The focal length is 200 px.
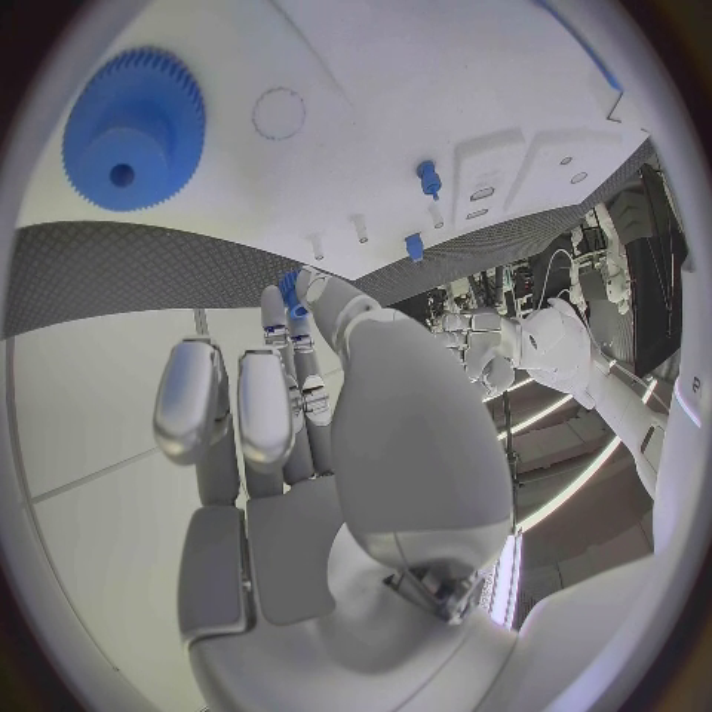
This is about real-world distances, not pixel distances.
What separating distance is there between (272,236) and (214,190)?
65 millimetres

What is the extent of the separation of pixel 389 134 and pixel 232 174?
8.8cm

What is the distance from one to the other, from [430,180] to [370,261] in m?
0.16

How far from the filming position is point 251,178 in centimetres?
8.8

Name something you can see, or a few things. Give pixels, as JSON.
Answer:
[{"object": "blue gear", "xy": [134, 129]}]

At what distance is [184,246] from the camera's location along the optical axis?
4.54 inches

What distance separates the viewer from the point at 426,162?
0.11 meters

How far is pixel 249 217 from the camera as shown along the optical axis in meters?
0.12

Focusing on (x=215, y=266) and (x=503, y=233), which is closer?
(x=215, y=266)

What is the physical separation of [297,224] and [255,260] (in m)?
0.06

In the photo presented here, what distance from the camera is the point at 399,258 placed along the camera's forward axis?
284 mm

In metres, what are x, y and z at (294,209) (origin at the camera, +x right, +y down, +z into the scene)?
(-0.040, -0.084, 0.127)

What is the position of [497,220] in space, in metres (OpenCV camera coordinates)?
(0.196, -0.143, 0.198)

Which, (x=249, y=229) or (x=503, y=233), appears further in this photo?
(x=503, y=233)

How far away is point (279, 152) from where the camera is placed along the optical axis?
0.08 m

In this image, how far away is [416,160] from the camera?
10.7 centimetres

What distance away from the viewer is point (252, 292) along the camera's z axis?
0.25m

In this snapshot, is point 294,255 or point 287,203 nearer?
point 287,203
